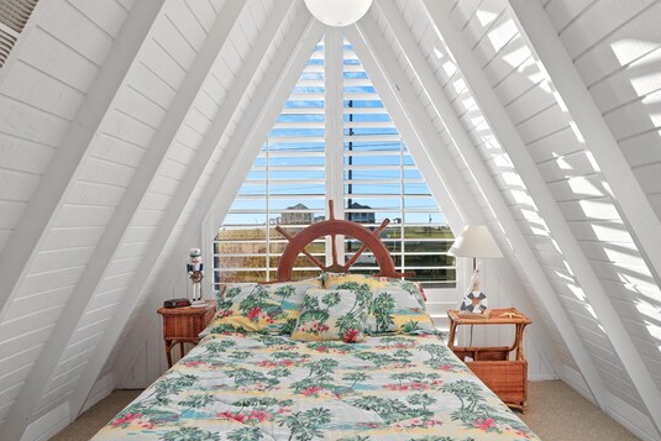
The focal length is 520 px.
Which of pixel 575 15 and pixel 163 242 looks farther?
pixel 163 242

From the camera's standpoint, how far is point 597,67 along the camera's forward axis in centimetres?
152

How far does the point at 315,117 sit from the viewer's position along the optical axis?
3769 millimetres

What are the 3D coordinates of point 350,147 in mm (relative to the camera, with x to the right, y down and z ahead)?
(144, -525, 3760)

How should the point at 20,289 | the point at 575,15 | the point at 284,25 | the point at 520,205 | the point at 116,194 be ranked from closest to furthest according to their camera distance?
1. the point at 575,15
2. the point at 20,289
3. the point at 116,194
4. the point at 520,205
5. the point at 284,25

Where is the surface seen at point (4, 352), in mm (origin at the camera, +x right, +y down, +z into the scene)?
(-1291, 524, 2077)

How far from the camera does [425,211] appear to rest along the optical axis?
3749 millimetres

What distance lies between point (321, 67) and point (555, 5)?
232 centimetres

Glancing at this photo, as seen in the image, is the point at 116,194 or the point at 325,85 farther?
the point at 325,85

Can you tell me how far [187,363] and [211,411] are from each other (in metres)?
0.62

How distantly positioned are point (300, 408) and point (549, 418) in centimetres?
192

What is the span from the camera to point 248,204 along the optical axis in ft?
12.4

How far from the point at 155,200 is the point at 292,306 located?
0.95m

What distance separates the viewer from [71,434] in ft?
9.48

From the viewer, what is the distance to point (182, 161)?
2.88 meters

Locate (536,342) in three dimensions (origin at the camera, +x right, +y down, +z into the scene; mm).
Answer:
(1496, 887, 3698)

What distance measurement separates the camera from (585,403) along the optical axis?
127 inches

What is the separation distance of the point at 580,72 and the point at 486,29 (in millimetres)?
506

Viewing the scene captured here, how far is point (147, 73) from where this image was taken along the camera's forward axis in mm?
2003

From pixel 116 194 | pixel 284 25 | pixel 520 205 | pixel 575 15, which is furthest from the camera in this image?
pixel 284 25

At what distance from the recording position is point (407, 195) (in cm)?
374

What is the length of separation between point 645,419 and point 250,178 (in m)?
2.82

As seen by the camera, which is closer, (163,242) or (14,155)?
(14,155)
